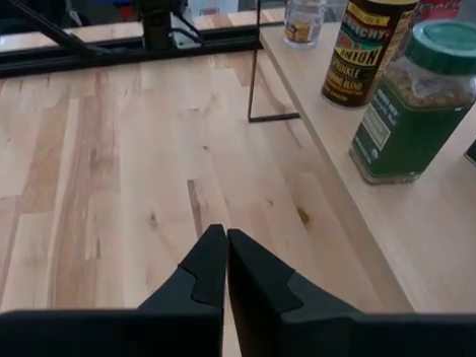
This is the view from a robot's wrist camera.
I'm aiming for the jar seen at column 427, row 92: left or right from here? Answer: right
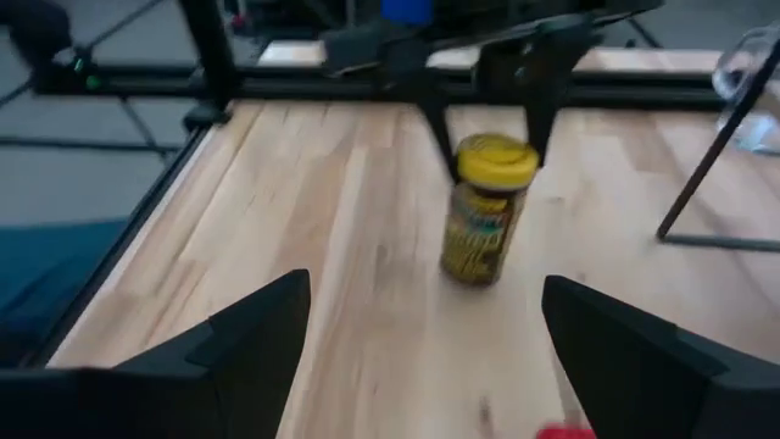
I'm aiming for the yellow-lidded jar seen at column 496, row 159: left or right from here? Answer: right
